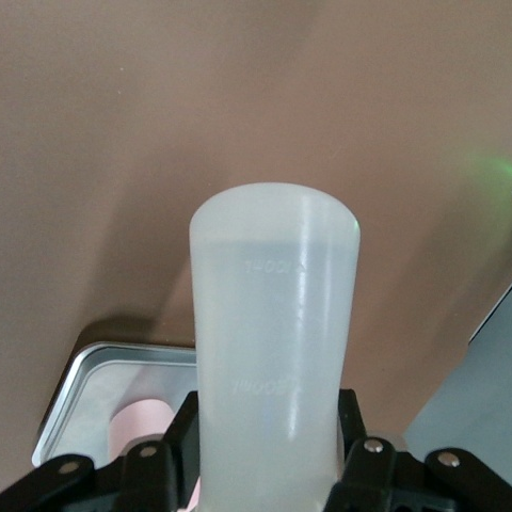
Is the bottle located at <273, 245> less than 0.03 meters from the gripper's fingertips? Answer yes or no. no
